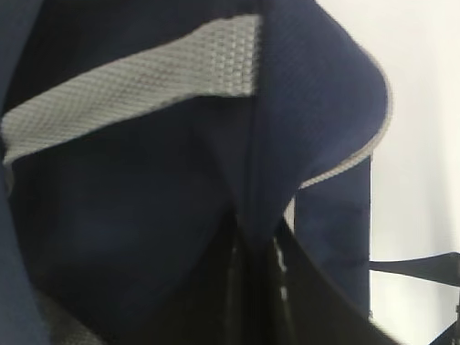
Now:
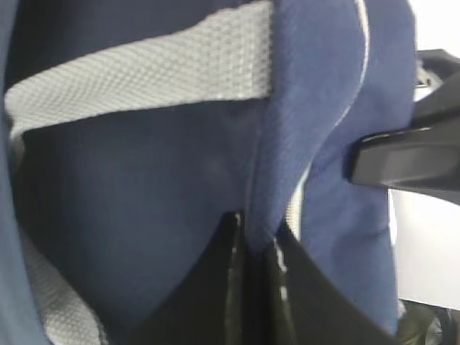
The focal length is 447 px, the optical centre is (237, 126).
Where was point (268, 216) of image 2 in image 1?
moved
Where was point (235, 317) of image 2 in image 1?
on the gripper
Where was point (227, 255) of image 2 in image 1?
on the gripper
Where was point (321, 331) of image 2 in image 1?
on the gripper
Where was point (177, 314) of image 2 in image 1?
on the gripper
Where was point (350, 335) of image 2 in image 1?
on the gripper
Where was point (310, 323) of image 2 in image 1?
on the gripper
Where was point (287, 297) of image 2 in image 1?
on the gripper
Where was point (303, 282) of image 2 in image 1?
on the gripper
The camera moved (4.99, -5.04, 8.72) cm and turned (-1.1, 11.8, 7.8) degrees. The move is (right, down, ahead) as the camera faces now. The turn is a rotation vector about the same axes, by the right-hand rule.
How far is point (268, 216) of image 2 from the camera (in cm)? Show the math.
Match in image 1: it moved, so can't triangulate
Depth ≈ 9.7 cm
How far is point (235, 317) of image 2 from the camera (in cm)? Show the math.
Match in image 1: it moves with the camera, so can't triangulate
Depth ≈ 7.3 cm
